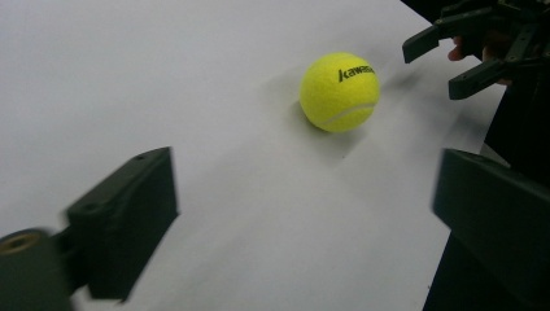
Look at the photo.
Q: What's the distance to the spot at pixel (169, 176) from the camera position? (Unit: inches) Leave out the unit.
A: 3.5
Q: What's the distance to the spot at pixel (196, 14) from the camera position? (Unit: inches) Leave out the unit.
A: 11.3
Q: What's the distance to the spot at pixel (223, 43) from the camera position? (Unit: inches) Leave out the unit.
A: 11.0
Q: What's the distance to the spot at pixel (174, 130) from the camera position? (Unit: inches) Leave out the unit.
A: 8.3
